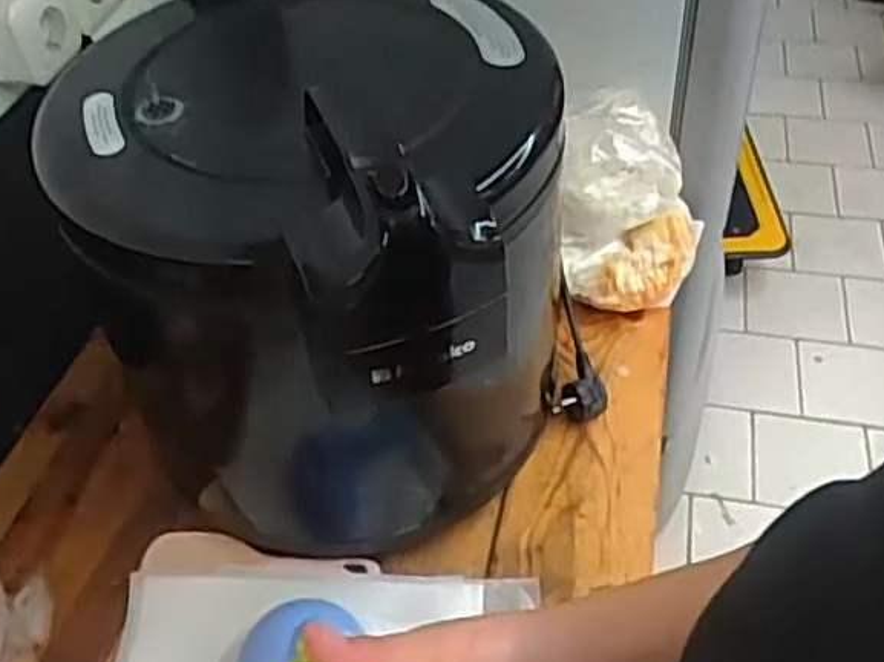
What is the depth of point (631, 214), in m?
0.894
